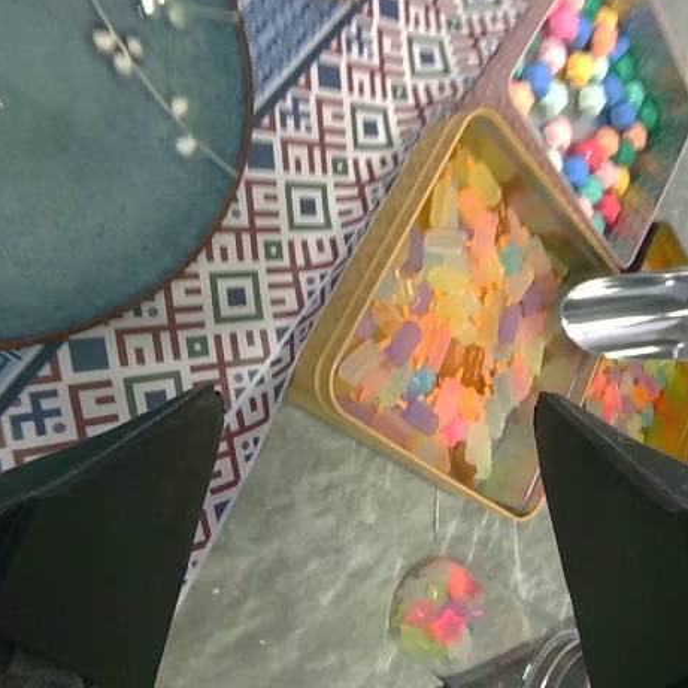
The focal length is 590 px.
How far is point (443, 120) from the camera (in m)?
0.320
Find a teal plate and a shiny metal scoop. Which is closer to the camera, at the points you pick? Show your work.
Teal plate: at (85, 142), depth ≈ 23.4 cm
Shiny metal scoop: at (687, 314), depth ≈ 34.6 cm
Depths: 23.4 < 34.6
Answer: teal plate
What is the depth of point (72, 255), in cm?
22.9
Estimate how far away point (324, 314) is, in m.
0.286
